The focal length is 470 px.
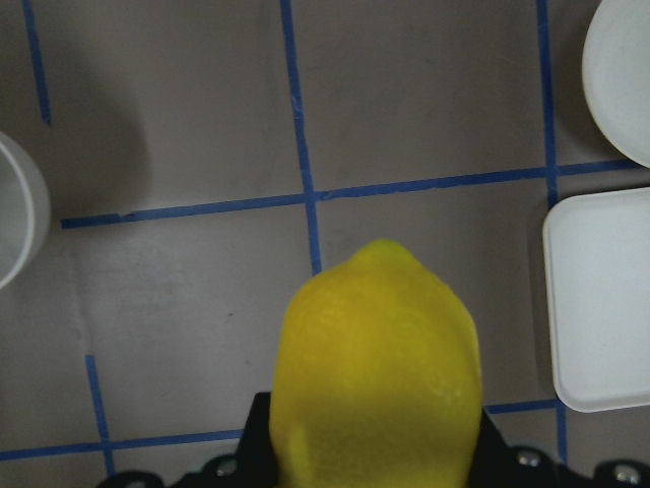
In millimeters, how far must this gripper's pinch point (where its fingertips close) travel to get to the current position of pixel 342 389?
45

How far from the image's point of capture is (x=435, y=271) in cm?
47.3

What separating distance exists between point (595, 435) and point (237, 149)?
0.474 metres

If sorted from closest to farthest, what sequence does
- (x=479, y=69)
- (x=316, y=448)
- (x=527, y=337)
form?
(x=316, y=448) < (x=479, y=69) < (x=527, y=337)

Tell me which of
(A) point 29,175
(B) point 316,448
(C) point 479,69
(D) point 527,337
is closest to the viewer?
(B) point 316,448

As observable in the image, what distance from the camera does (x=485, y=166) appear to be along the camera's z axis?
45.8 cm

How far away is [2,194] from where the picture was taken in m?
0.465

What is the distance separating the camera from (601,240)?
1.521 feet

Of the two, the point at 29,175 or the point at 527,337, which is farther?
the point at 527,337

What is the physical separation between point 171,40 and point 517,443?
53.5cm

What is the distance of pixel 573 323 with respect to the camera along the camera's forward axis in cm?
47.6

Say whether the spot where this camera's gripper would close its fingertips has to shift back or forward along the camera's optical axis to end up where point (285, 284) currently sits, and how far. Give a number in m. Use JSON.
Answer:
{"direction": "forward", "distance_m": 0.317}

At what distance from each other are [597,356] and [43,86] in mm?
611

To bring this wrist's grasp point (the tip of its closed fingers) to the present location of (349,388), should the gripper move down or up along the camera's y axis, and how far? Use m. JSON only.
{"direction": "up", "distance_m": 0.021}

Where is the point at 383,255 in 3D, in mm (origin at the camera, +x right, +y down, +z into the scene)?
(17, 4, 145)

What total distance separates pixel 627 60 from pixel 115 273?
21.05 inches

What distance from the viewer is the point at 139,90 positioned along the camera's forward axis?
0.451m

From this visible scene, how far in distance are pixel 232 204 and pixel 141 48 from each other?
0.553 ft

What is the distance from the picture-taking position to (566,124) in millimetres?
451

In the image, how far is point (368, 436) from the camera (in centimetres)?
12.0

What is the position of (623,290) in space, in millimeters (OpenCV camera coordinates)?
(296, 46, 471)

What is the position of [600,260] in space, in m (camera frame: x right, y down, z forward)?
(0.271, 0.017, 0.467)

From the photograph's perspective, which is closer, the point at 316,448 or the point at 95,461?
the point at 316,448

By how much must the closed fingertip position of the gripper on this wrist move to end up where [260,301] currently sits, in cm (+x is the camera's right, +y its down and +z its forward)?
(-7.9, 0.1, 32.0)

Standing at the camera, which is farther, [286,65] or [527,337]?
[527,337]

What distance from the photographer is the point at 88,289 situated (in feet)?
1.575

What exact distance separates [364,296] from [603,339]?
449 mm
